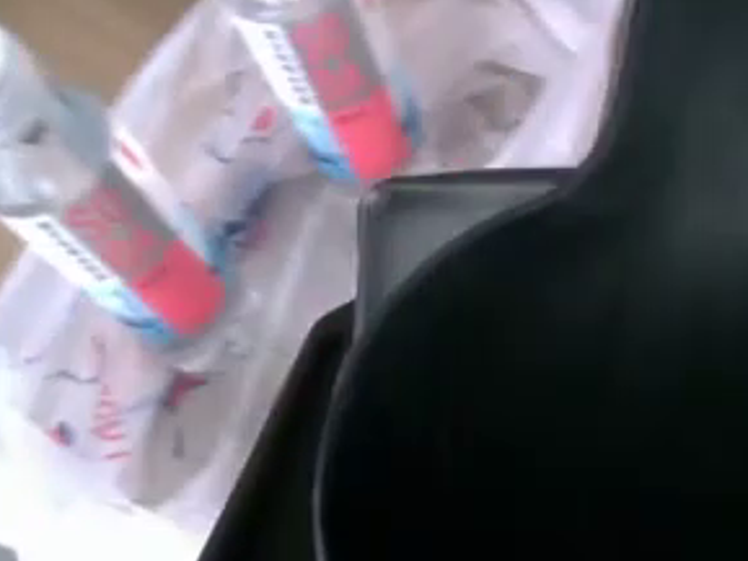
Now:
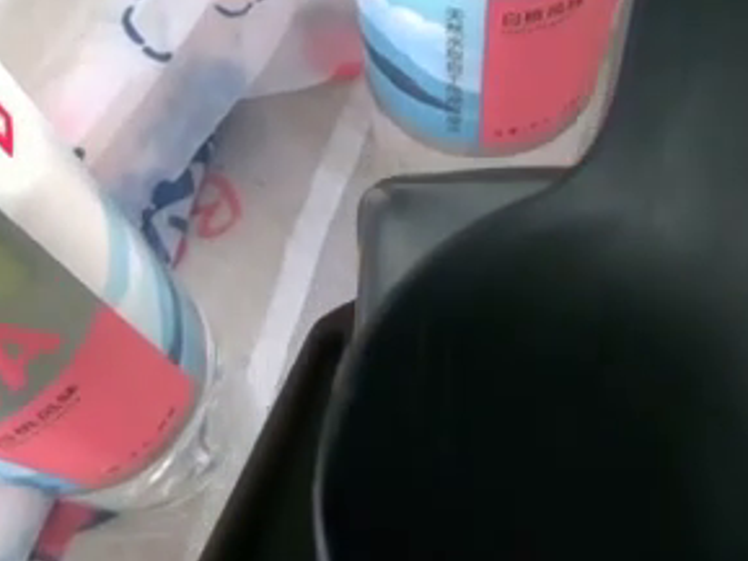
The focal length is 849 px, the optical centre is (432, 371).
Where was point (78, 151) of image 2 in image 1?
[186, 206]
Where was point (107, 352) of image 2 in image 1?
[179, 256]
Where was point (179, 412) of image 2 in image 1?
[220, 305]
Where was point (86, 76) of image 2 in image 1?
[189, 173]
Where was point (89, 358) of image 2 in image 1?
[171, 255]
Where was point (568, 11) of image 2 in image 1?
[363, 114]
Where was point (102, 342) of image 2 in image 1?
[176, 251]
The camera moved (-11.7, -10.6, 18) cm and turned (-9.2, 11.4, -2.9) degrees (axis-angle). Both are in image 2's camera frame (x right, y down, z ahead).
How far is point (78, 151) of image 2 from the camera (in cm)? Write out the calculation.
Same point in image 1: (186, 206)
Lens distortion: small
Without the rotation = (186, 206) rotated by (9.2, -11.4, 2.9) degrees = (-16, 18)
Shift in y = 18 - 151 = -133 px
Pixels from centre = 18 - 371 = -353 px
Depth = (focal length * move down - pixels from centre * move ahead) / shift = (849 * (-10.6) - (-353) * 18) / (-133) = (-8999.4 - (-6354)) / (-133) = -2645.4 / (-133) = 19.9 cm
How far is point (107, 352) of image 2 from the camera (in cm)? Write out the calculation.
Same point in image 1: (179, 256)
Lens distortion: small
Without the rotation = (179, 256) rotated by (9.2, -11.4, 2.9) degrees = (-23, 77)
Shift in y = 77 - 352 = -275 px
Pixels from centre = 77 - 371 = -294 px
Depth = (focal length * move down - pixels from centre * move ahead) / shift = (849 * (-10.6) - (-294) * 18) / (-275) = (-8999.4 - (-5292)) / (-275) = -3707.4 / (-275) = 13.5 cm
